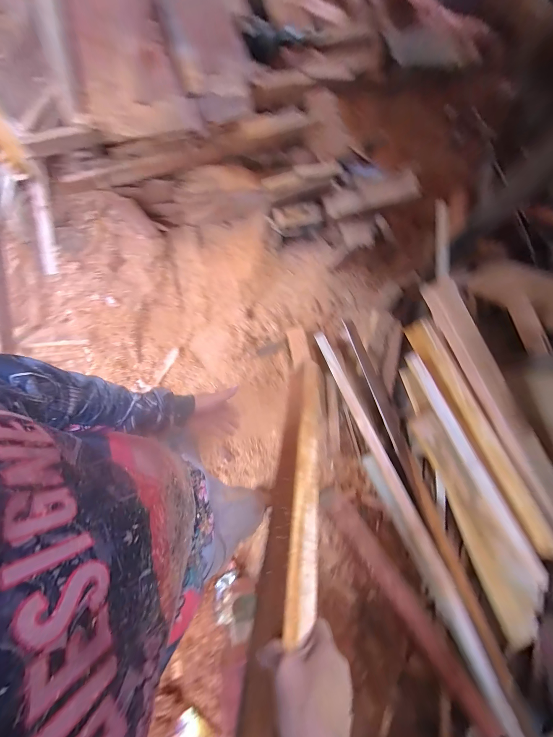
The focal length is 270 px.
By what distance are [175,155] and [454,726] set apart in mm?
2467

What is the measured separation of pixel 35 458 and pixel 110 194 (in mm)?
1283

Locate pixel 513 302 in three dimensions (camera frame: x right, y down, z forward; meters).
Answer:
(0.936, -0.259, 1.064)

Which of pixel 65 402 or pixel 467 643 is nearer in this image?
pixel 65 402

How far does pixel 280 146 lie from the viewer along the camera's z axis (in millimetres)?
1113

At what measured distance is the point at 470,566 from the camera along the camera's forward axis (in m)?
1.070

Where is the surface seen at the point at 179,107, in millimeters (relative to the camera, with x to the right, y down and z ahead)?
(-331, -892, 922)

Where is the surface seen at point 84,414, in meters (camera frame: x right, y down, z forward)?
(-0.277, 0.066, 0.388)

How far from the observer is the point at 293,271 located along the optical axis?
137.1 centimetres

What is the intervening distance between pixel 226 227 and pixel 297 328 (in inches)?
24.30

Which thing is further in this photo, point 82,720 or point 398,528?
point 398,528

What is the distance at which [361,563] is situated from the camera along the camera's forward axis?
1158 millimetres

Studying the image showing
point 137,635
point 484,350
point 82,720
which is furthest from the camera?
point 484,350

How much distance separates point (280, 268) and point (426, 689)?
1844 mm

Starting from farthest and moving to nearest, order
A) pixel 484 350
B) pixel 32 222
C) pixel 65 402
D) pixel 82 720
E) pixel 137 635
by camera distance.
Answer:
pixel 32 222, pixel 484 350, pixel 65 402, pixel 137 635, pixel 82 720

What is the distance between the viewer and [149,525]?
0.247 meters

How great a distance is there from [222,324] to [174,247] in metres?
0.485

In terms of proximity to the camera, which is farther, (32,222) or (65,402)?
(32,222)

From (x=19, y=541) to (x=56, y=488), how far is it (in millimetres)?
44

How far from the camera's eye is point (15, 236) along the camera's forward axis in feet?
4.701

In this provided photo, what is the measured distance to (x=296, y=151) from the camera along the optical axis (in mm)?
1140

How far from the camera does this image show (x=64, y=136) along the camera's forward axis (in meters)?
0.951

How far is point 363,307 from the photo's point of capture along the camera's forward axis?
4.290ft
